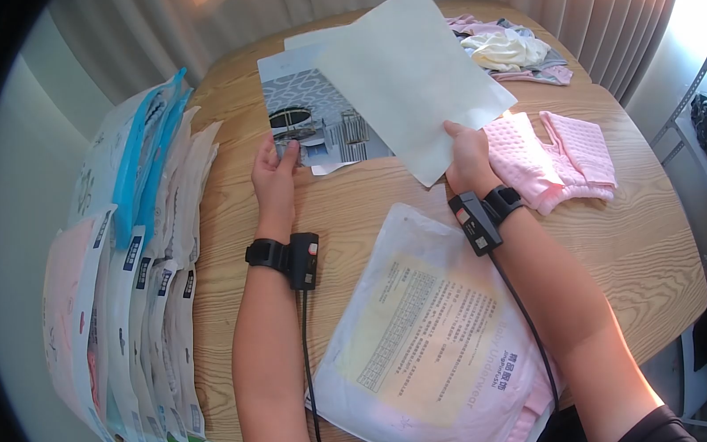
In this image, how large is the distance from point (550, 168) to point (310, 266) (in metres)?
0.356

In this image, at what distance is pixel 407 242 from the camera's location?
13.14 inches

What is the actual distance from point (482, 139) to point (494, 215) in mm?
110

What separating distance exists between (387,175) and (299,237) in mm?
167

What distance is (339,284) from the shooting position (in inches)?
13.72

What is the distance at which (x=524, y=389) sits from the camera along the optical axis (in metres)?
0.209

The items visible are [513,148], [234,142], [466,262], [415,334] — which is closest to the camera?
[415,334]

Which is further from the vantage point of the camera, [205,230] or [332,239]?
[205,230]

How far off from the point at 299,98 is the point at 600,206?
487 millimetres

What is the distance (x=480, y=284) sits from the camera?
0.925 ft

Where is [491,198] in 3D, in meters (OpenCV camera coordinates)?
(0.157, -0.027, 0.282)

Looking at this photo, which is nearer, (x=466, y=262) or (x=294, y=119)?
(x=466, y=262)

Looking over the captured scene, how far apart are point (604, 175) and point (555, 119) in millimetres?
134

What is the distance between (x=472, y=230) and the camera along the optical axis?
0.267 metres

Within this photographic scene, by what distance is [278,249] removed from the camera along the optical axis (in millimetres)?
335

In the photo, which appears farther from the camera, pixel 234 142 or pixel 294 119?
pixel 234 142

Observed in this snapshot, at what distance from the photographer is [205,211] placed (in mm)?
468

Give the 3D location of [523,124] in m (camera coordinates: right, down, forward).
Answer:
(0.270, -0.166, 0.363)

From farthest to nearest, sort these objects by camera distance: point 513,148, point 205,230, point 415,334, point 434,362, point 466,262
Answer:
point 205,230
point 513,148
point 466,262
point 415,334
point 434,362

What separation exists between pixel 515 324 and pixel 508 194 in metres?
0.152

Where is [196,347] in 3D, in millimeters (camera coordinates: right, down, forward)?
(-266, 198, 357)

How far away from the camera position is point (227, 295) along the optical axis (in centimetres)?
38.1

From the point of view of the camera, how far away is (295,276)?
1.042 ft
